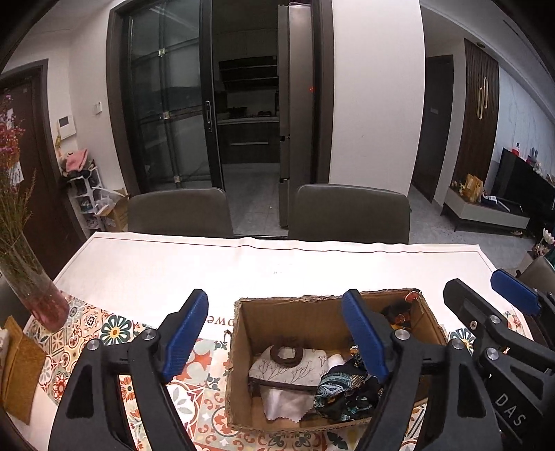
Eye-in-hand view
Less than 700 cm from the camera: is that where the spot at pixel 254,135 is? yes
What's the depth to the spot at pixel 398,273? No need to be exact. 45 cm
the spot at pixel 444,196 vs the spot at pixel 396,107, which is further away the spot at pixel 444,196
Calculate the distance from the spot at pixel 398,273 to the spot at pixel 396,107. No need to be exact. 107 cm
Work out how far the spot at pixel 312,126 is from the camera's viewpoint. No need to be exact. 128 cm
